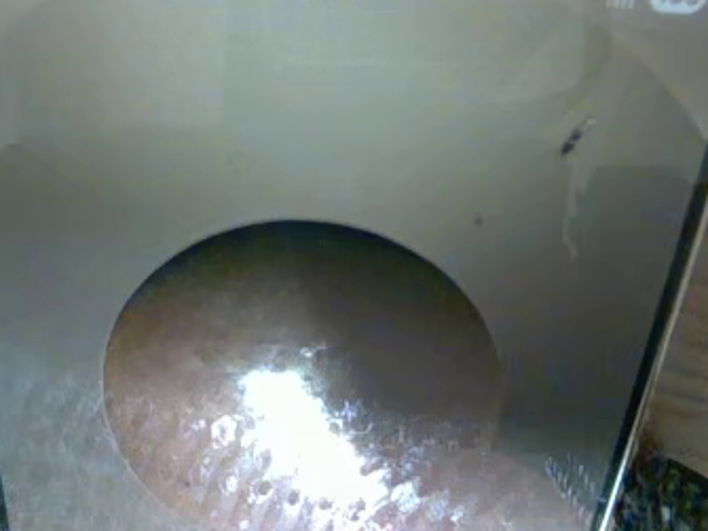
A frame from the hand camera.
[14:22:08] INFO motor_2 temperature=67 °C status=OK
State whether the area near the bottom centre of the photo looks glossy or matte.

It looks glossy, with a bright glare on it.

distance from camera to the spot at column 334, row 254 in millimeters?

Roughly 71mm.

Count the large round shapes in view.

one

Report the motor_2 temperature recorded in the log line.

The motor_2 temperature was recorded as 67 °C.

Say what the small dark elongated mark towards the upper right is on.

a greyish surface

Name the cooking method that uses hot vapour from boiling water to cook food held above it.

steaming

